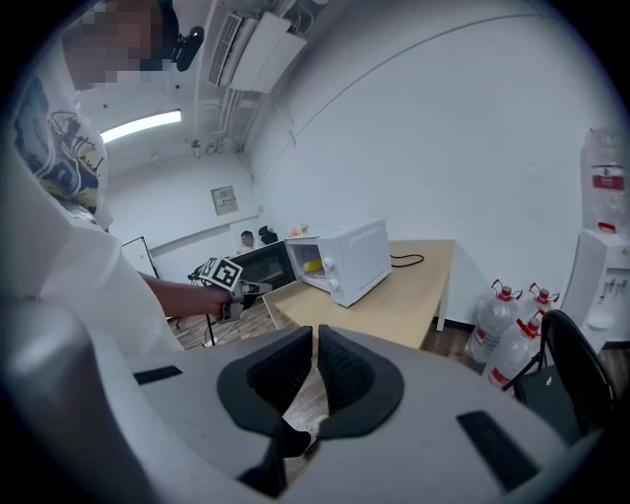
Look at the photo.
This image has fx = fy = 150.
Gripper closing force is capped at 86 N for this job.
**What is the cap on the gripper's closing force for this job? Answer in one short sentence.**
The closing force is capped at 86 N.

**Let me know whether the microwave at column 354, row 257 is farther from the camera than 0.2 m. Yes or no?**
Yes

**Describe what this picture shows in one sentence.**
A wide-angle view over an open gripper shows a person reaching toward the open door of a white microwave on a wooden table, with large water bottles and a chair to the right.

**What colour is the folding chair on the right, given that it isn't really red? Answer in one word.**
Black

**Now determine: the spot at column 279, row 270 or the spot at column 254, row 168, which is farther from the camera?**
spot at column 254, row 168

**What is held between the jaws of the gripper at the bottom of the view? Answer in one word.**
Nothing

